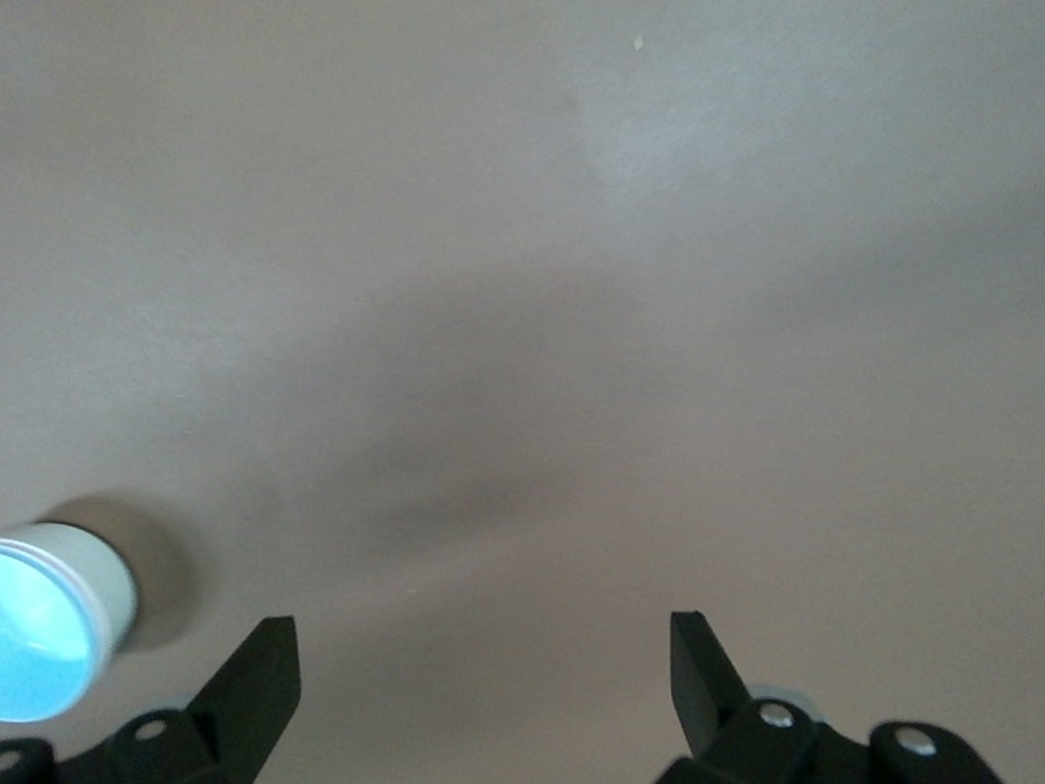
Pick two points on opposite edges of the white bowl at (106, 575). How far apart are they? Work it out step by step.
Physical size ≈ 11.0 cm
Edge pixels: (69, 525), (69, 708)
Apparent size = 708 - 525 = 183 px
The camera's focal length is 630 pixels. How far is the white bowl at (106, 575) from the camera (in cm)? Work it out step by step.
Depth = focal length × physical size / apparent size = 630 × 11.0 / 183 = 37.9 cm
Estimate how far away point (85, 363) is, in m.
0.396
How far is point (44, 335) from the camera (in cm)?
39.2
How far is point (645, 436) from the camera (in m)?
0.384
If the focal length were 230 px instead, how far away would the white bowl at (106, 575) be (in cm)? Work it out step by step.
Depth = focal length × physical size / apparent size = 230 × 11.0 / 183 = 13.8 cm
